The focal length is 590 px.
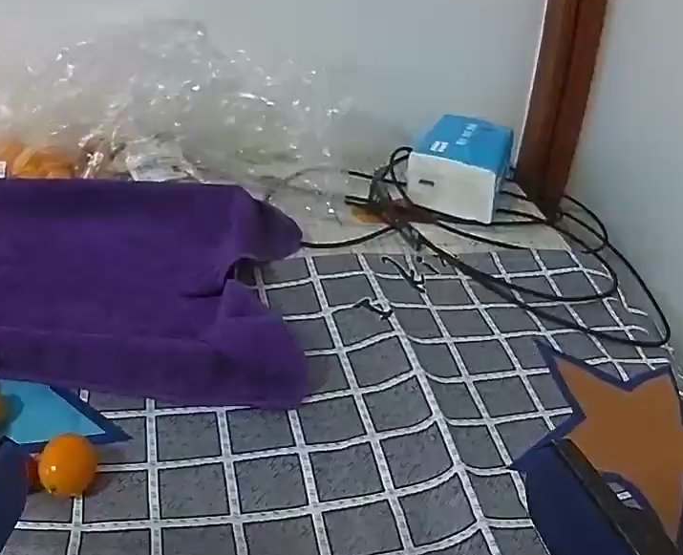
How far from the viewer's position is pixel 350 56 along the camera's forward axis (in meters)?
0.630

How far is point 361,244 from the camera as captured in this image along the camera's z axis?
0.517m

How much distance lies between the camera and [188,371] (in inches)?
13.38

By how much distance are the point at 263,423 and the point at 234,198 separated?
22.1 cm

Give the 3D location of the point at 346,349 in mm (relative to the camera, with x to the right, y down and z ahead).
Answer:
(4, 49, 401)

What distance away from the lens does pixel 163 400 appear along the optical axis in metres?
0.345

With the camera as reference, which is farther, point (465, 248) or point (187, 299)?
point (465, 248)

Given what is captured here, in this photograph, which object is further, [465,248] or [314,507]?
[465,248]

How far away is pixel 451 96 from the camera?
2.239 ft

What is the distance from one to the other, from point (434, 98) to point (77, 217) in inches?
16.87

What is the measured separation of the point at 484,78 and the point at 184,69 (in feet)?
1.173

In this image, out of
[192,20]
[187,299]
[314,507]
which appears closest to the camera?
[314,507]

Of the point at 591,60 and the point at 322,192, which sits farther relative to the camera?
the point at 591,60

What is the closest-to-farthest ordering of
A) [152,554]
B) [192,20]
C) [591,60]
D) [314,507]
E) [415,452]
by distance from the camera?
[152,554], [314,507], [415,452], [192,20], [591,60]

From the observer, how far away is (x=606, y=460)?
33.8 centimetres

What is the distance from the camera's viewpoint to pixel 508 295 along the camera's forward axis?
47.8 cm

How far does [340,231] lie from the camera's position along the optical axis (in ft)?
1.738

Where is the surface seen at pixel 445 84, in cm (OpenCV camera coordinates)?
(12.8, -22.9, 67.3)

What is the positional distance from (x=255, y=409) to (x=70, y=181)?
0.931 feet

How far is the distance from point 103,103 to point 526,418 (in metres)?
0.488

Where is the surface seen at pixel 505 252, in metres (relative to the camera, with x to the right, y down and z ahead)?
(0.153, -0.023, 0.532)

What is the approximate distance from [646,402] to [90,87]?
582 mm

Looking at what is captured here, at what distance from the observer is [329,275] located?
0.462m
